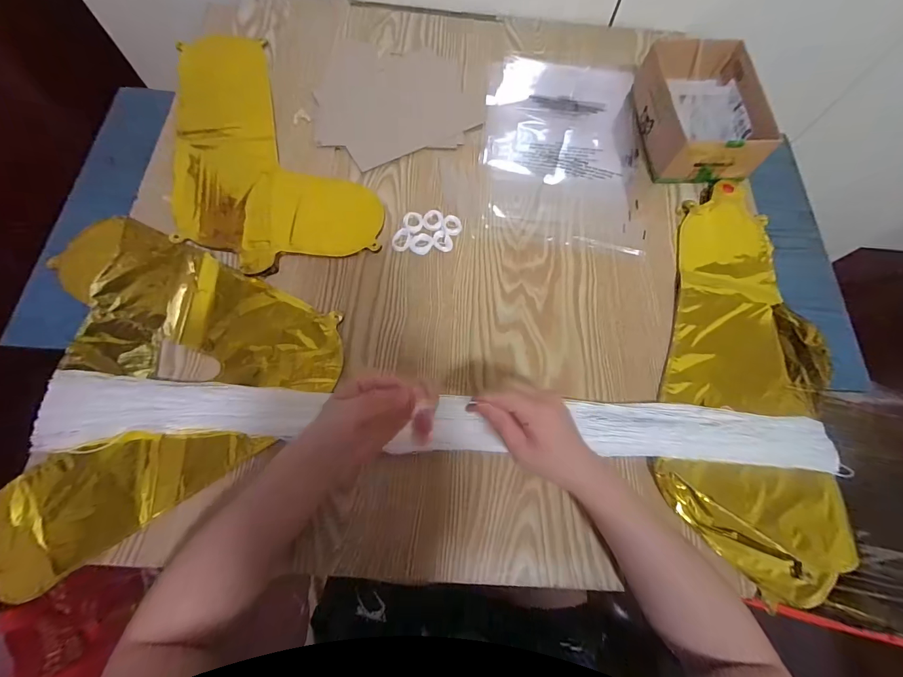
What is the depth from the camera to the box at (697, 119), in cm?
51.4
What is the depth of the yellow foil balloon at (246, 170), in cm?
50.7
